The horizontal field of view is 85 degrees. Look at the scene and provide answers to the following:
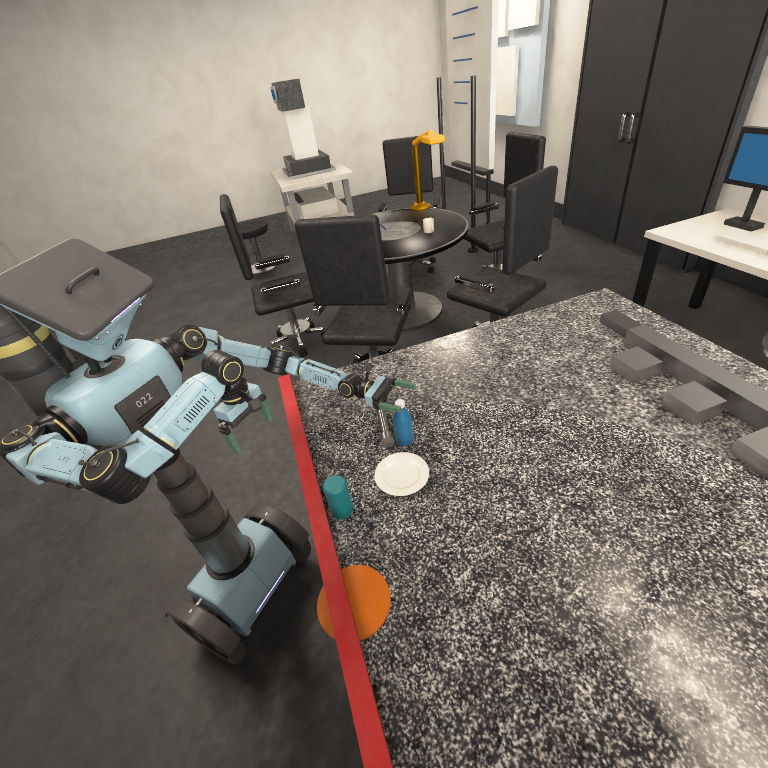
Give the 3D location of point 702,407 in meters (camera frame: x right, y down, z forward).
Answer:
(1.030, 0.076, 1.339)

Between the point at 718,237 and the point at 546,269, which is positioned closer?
the point at 718,237

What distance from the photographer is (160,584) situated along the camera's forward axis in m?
2.039

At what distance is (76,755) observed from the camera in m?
1.542

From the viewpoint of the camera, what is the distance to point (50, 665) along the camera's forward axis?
1.807m

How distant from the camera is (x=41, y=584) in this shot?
2.126m

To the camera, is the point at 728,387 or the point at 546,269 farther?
the point at 546,269

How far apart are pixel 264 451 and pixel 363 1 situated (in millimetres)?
6992

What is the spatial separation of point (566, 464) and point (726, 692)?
0.611 meters

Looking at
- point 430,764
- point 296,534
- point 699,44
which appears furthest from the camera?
point 699,44

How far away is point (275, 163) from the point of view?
6.892 m

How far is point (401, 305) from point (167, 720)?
2.236 meters

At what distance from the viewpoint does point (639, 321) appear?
1867mm

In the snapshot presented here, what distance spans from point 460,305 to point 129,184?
5.830m

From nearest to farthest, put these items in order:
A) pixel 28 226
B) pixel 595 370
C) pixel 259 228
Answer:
pixel 595 370
pixel 259 228
pixel 28 226

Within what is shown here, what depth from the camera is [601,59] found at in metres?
3.924

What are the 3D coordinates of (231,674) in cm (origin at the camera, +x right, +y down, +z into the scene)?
(-62.1, 118.3, 168.6)

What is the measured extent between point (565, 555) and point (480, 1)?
4575 millimetres

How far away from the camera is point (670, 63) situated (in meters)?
3.351

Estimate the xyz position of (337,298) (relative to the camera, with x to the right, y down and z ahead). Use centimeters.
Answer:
(-27.9, -51.3, 248.5)

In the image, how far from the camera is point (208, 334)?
1317 millimetres

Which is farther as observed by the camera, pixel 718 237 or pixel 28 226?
pixel 28 226

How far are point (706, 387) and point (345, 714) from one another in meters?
1.752
